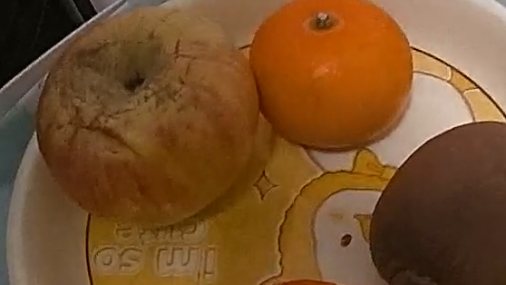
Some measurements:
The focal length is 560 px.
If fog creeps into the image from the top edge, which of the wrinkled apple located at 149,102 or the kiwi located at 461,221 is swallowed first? The wrinkled apple
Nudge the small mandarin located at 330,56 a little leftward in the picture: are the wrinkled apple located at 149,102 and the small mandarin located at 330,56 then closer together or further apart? Closer together
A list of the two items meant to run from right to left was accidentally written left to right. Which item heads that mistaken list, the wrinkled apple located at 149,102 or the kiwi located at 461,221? The wrinkled apple
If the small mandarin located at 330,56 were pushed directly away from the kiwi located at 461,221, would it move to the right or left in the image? Left
